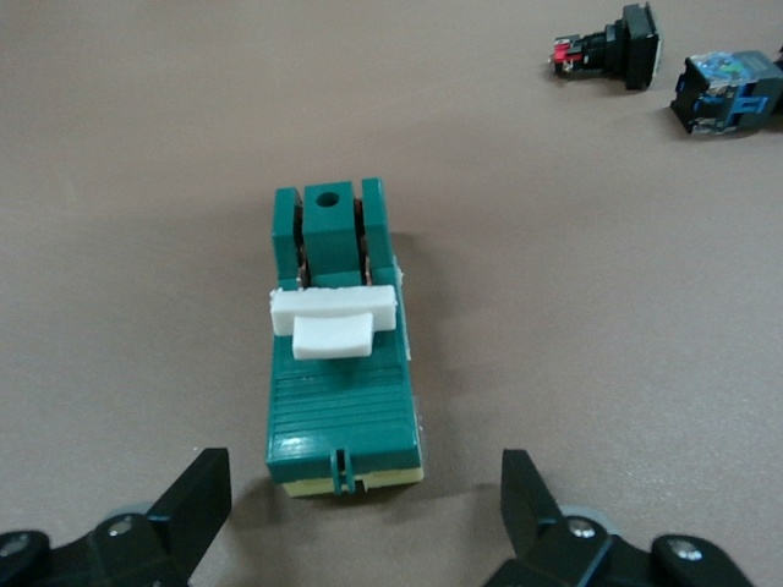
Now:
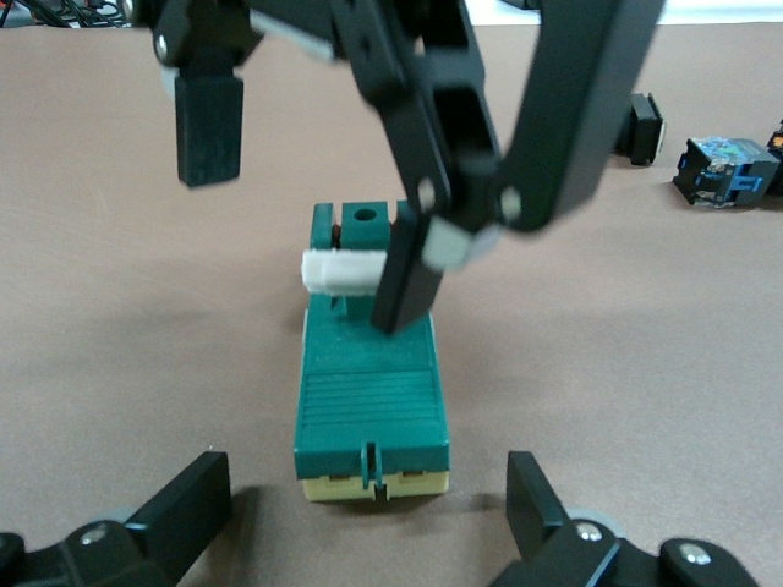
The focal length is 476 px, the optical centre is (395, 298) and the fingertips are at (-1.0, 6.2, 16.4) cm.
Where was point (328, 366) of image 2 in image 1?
[297, 369]
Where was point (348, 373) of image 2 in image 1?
[316, 376]
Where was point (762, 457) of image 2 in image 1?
[761, 433]
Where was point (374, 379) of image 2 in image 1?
[343, 381]
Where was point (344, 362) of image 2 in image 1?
[312, 365]
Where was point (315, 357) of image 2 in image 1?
[283, 361]
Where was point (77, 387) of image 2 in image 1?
[67, 395]
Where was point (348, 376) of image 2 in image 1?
[316, 378]
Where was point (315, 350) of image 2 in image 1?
[283, 354]
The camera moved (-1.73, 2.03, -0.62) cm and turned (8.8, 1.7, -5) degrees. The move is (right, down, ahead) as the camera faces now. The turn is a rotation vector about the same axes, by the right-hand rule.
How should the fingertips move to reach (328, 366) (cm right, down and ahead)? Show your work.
Match in image 1: (297, 369)
Lens distortion: small
Without the rotation = (297, 369) rotated by (-8.8, -1.7, 5) degrees = (269, 437)
Disparity in y = 437 - 366 = 71 px
Pixels from centre = 437 - 298 = 139 px
Depth = (focal length · move down - pixels from centre · move ahead) / disparity = (476 · 2.03 - 139 · (-0.62)) / 71 = (966.28 - (-86.18)) / 71 = 1052.46 / 71 = 14.8 cm
Right of the camera = (x - centre x) · depth / focal length = (328 - 395) · 14.8 / 476 = -2.1 cm
Down from the camera = (y - centre y) · depth / focal length = (366 - 298) · 14.8 / 476 = 2.1 cm
Offset = (right, down, depth) - fingertips = (-2.1, 2.1, 14.8) - (-1.0, 6.2, 16.4) = (-1.1, -4.1, -1.6) cm
Would the fingertips close on that exact spot? no
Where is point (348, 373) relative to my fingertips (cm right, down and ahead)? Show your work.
Match in image 1: (316, 376)
Lens distortion: small
Without the rotation = (316, 376) rotated by (-8.8, -1.7, 5) degrees = (288, 446)
Disparity in y = 446 - 373 = 73 px
Pixels from centre = 446 - 298 = 148 px
Depth = (focal length · move down - pixels from centre · move ahead) / disparity = (476 · 2.03 - 148 · (-0.62)) / 73 = (966.28 - (-91.76)) / 73 = 1058.04 / 73 = 14.5 cm
Right of the camera = (x - centre x) · depth / focal length = (348 - 395) · 14.5 / 476 = -1.4 cm
Down from the camera = (y - centre y) · depth / focal length = (373 - 298) · 14.5 / 476 = 2.3 cm
Offset = (right, down, depth) - fingertips = (-1.4, 2.3, 14.5) - (-1.0, 6.2, 16.4) = (-0.4, -3.9, -1.9) cm
Would the fingertips close on that exact spot? no
